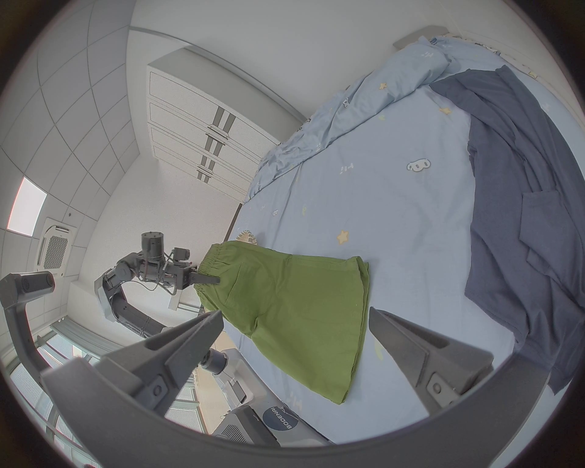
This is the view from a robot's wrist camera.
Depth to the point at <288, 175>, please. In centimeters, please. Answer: About 85.3 cm
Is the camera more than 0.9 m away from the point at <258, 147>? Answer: Yes
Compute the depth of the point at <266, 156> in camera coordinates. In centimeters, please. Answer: About 130.2 cm
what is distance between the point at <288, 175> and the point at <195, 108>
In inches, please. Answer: About 48.9 in
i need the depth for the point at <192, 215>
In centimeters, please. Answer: About 315.4 cm
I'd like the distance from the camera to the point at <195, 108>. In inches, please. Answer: About 42.7 in
